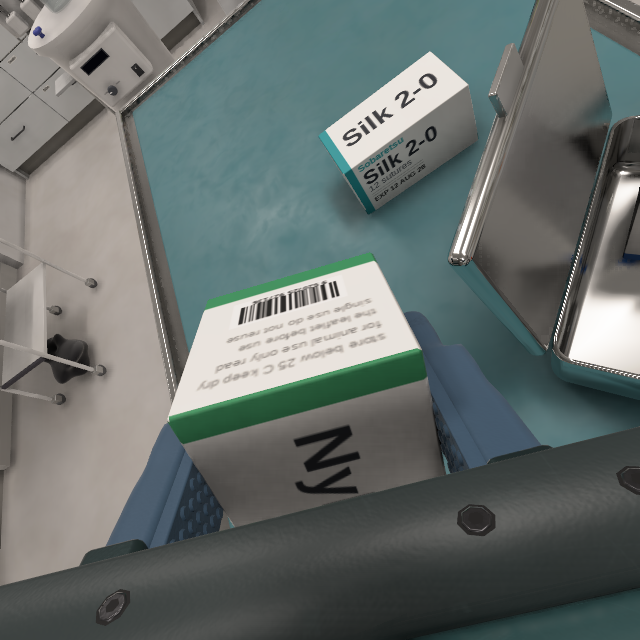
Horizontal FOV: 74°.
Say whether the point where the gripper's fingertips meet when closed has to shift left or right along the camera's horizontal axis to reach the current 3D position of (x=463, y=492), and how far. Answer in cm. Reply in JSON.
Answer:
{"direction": "right", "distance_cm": 2.1}

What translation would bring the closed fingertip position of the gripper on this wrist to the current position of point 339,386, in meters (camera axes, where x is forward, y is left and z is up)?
(-0.059, -0.006, 0.001)

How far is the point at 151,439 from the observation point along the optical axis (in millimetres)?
1489

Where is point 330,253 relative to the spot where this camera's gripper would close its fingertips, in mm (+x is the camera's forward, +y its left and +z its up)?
(248, -12, 79)

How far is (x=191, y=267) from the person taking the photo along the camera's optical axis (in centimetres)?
48.4

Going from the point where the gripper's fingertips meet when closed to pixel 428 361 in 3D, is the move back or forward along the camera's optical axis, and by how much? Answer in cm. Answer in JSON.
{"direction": "back", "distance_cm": 3.8}

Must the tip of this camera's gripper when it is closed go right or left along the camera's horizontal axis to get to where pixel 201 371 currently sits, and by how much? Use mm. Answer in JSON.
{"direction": "left", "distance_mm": 28}

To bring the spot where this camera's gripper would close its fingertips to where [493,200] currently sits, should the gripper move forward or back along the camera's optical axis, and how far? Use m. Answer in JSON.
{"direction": "forward", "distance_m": 0.024}

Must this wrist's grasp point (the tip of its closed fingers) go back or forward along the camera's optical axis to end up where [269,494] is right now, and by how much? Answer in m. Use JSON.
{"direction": "back", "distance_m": 0.043}

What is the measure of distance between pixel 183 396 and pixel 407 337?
5.4cm

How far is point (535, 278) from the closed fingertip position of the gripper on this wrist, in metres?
0.133

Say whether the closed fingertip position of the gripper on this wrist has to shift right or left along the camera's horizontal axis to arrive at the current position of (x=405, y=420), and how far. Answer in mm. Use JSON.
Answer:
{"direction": "right", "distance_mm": 22}

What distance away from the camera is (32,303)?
169.6cm

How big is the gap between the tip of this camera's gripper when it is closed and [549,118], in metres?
0.168

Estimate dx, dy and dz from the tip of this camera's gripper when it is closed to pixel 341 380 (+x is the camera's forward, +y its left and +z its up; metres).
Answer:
(-0.059, -0.006, 0.002)

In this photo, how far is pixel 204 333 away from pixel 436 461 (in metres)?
0.073

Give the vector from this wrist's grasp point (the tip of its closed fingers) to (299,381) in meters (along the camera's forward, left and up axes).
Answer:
(-0.059, 0.003, 0.002)

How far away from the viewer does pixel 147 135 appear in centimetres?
64.3

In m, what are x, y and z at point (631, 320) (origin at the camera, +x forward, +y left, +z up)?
(0.267, -0.197, 0.000)

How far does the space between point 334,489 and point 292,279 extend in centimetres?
6.6
